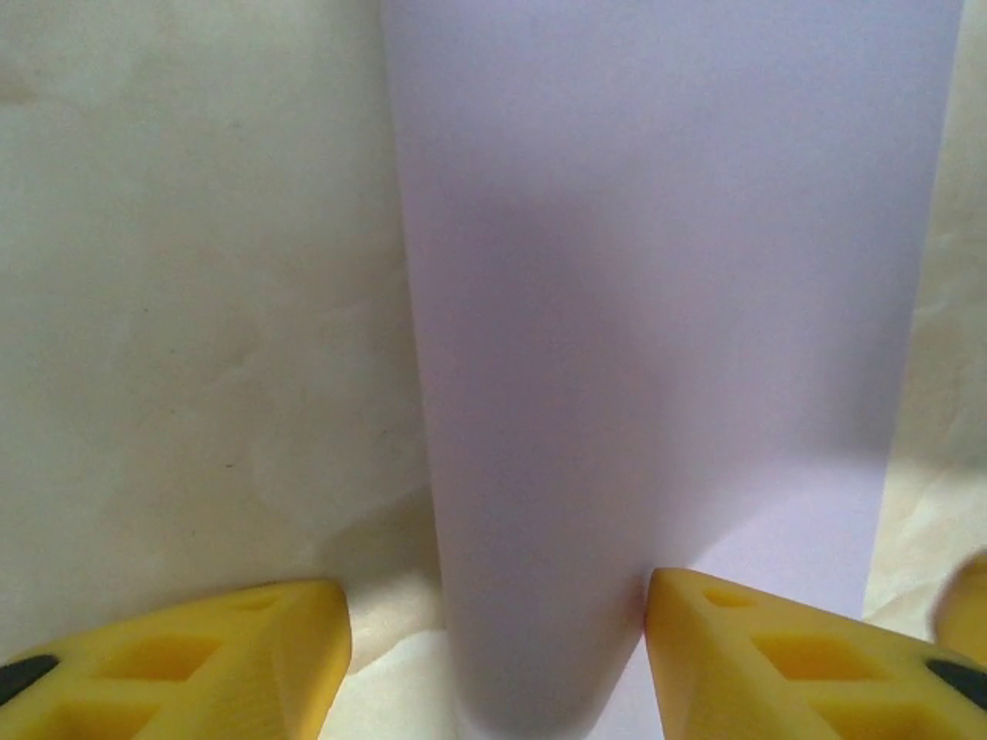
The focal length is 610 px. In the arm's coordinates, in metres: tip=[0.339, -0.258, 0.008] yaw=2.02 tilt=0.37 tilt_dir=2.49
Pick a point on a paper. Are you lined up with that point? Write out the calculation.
Paper: at (663, 309)
Spot straight below the gripper: (488, 596)
Error right in the picture ≈ 0.024 m
Error up in the picture ≈ 0.044 m
Picture right, in the arm's axes = (cos(yaw), sin(yaw)) = (cos(2.02), sin(2.02)) = (-0.434, 0.901)
Picture up, in the arm's axes = (-sin(yaw), cos(yaw)) = (-0.901, -0.434)
Move = error right × picture right + error up × picture up = 0.024 × (-0.434, 0.901) + 0.044 × (-0.901, -0.434) = (-0.050, 0.003) m
Goal = tip + move = (0.339, -0.258) + (-0.050, 0.003) = (0.289, -0.255) m
Distance to move = √((-0.050)² + 0.003²) = 0.050 m
Lined up (within 0.02 m)? 0.050 ≥ 0.02, so no
